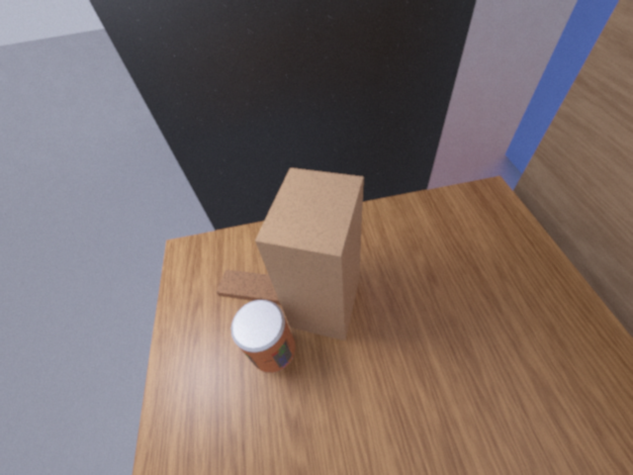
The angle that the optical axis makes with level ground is 52°.
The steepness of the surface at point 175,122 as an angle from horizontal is 90°.
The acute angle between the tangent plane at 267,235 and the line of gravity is 90°.
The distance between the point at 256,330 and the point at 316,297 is 0.09 m.
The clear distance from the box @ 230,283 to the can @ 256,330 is 0.04 m.
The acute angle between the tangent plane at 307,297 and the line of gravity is 0°.
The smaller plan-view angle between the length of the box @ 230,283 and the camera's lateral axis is 11°.
